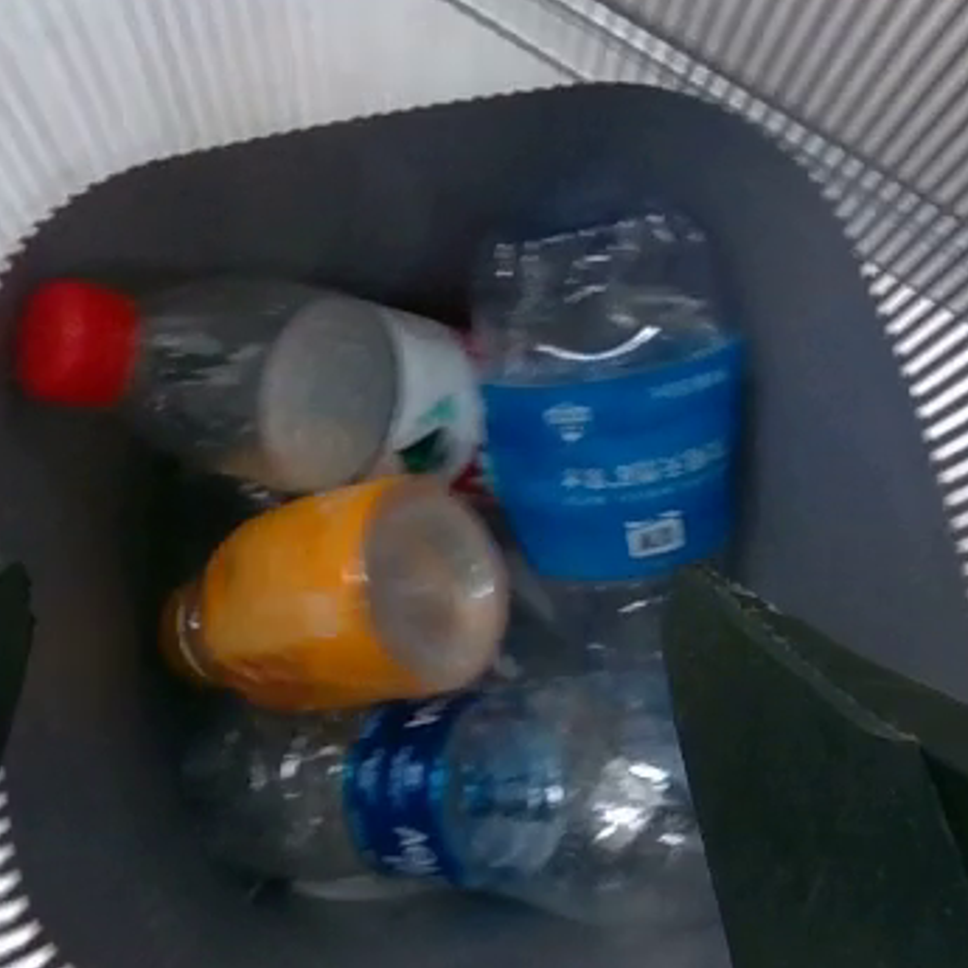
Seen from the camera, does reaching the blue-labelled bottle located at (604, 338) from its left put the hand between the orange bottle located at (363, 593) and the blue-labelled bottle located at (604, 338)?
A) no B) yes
B) yes
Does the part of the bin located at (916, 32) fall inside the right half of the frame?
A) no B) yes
B) yes
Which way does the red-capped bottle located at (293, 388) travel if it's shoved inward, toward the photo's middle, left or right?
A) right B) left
A) right
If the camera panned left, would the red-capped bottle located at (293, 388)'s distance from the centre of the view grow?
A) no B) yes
A) no
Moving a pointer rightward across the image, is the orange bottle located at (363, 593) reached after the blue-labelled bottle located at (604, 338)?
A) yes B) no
B) no
